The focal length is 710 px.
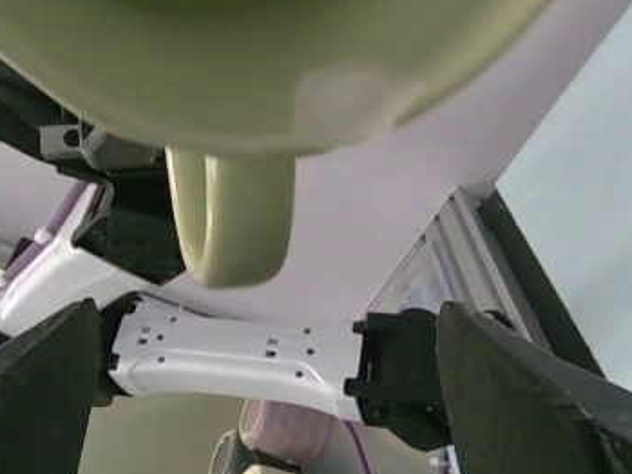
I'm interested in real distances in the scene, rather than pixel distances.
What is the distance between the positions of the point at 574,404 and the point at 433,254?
726 millimetres

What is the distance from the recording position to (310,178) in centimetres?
79.9

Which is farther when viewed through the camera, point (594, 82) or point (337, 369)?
point (594, 82)

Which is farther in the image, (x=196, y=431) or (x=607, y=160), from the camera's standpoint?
(x=196, y=431)

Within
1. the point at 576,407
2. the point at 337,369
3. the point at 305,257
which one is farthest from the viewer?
the point at 305,257

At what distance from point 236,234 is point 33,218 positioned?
0.73 m

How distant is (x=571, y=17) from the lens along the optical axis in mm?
707

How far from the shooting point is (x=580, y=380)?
0.10 m

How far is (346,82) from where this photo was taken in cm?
10.1

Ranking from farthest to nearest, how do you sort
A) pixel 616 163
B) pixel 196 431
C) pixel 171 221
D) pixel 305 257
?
pixel 196 431
pixel 305 257
pixel 616 163
pixel 171 221

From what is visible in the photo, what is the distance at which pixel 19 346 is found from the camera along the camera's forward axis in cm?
11.1

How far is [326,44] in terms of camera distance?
10.9cm

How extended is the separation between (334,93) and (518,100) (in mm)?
697

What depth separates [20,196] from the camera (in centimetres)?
76.5

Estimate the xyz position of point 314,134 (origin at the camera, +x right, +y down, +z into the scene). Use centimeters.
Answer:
(0.0, -1.4, 9.8)

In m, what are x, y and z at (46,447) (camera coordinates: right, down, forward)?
(-0.043, 0.034, 0.110)

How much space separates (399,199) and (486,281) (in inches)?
6.51

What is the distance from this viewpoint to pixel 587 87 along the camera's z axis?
2.191ft

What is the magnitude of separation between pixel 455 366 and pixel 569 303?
0.48m

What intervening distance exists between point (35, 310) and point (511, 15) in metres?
0.44

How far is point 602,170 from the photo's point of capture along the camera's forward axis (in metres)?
0.60

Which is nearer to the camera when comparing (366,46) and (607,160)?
(366,46)

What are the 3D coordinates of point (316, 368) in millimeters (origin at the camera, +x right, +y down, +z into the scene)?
(-1, 95, 516)
